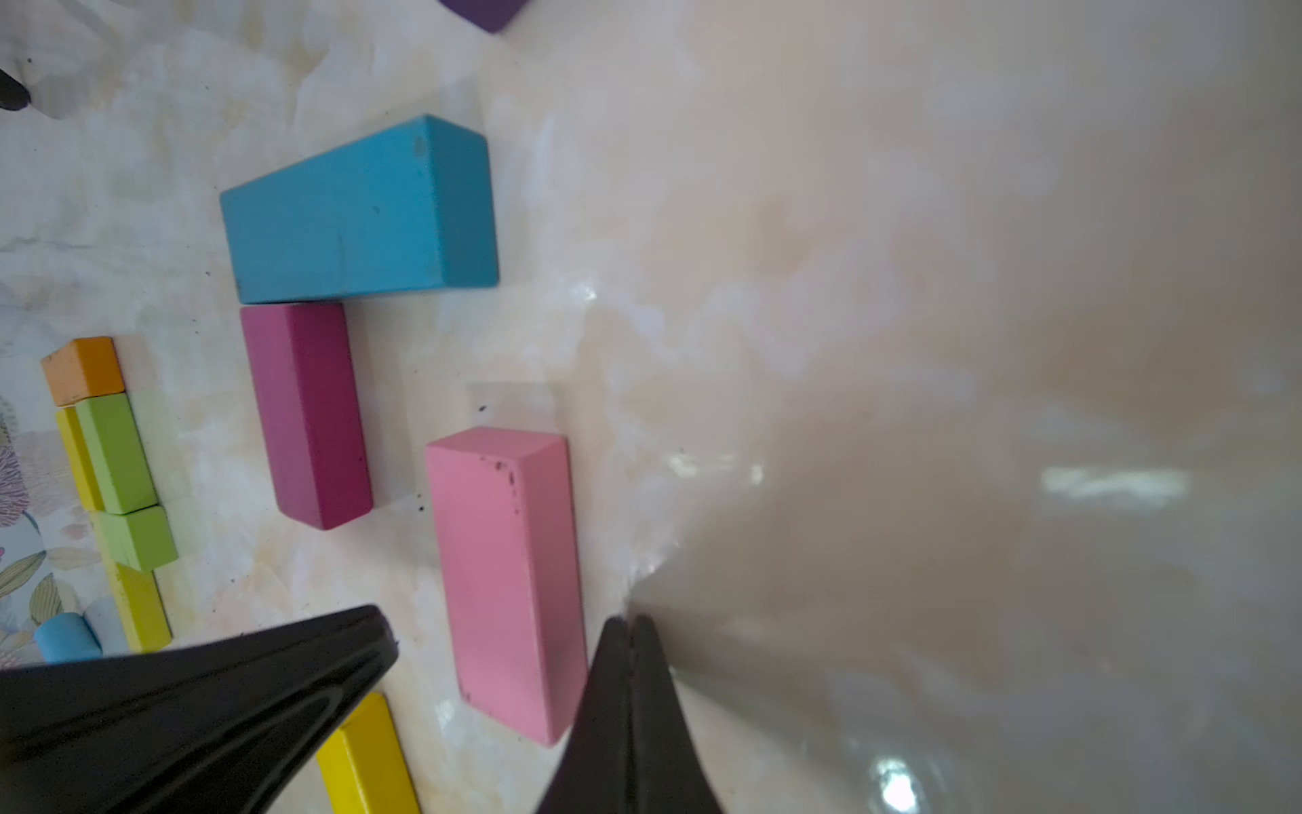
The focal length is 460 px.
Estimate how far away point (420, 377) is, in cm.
11.7
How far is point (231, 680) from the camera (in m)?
0.084
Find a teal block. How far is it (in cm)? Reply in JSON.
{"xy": [373, 218], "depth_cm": 9.3}
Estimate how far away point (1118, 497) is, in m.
0.056
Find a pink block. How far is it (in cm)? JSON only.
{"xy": [499, 473], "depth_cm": 8.6}
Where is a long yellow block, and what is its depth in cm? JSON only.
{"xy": [363, 770], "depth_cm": 14.8}
